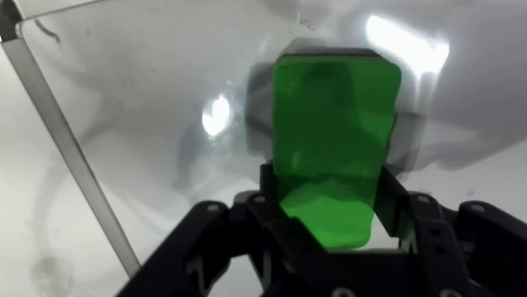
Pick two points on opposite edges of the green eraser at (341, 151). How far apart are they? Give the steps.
Physical size ~ 5.4 cm
Opposite edges: (273, 148), (387, 153)
Size in pixels = sqrt((387 - 273)**2 + (153 - 148)**2) = 114 px
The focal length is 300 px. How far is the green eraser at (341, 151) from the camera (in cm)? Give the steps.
Depth = focal length * physical size / size in pixels = 300 * 5.4 / 114 = 14.2 cm
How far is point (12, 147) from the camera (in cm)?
19.6
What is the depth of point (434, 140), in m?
0.16
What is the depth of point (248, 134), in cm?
17.2
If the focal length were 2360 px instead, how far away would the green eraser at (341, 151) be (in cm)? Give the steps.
Depth = focal length * physical size / size in pixels = 2360 * 5.4 / 114 = 111.8 cm
